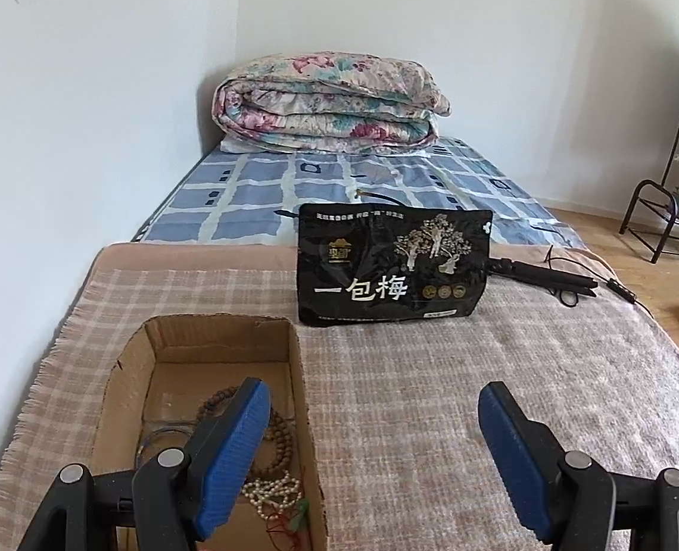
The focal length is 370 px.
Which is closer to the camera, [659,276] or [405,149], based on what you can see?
[405,149]

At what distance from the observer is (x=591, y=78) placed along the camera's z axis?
4.507ft

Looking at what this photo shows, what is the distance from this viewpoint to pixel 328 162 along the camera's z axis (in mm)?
1060

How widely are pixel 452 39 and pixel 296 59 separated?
2.630ft

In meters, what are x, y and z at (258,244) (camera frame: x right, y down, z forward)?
(-0.136, -0.051, 0.602)

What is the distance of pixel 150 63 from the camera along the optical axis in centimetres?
59.8

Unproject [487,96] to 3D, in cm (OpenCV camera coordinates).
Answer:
(67.0, -84.5, 146.6)

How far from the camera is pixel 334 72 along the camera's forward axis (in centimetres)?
96.8

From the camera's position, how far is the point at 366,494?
0.883ft

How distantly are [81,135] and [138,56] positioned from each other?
0.796ft

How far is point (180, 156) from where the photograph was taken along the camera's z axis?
89.8 centimetres

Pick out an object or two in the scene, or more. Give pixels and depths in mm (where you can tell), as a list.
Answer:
- white bead strand (273, 492)
- folded floral quilt (330, 105): 1047 mm
- black pouch (392, 271): 429 mm

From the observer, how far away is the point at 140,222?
685 millimetres

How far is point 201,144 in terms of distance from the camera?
3.513ft

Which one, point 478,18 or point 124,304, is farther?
point 478,18

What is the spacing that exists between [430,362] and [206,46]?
3.638 ft

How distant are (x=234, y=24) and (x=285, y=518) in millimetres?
1582

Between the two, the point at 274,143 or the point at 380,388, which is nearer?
the point at 380,388
